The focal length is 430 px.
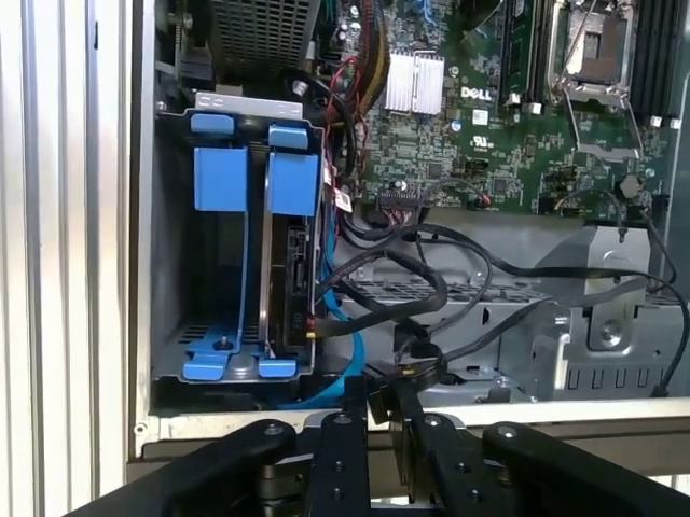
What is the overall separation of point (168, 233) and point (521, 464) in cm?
17.8

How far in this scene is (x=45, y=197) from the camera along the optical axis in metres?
0.30

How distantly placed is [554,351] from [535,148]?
0.21 meters

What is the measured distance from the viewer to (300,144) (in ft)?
0.59

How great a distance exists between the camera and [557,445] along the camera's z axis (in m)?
0.09

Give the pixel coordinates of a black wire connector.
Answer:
(387, 401)

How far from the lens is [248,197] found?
187 mm

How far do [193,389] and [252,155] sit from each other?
0.11 meters

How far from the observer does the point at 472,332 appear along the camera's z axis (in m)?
0.27

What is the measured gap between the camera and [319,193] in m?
0.20

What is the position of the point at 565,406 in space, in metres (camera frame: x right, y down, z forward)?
(0.109, 0.070, 0.209)

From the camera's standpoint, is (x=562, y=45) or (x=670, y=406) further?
(x=562, y=45)

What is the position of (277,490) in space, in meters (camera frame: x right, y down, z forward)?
(-0.015, 0.051, 0.095)

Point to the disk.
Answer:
(294, 276)

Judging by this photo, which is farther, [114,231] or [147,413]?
[114,231]

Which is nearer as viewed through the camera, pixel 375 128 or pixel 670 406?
pixel 670 406

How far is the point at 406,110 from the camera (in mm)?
325

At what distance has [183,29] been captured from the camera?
188mm

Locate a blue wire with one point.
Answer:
(359, 350)
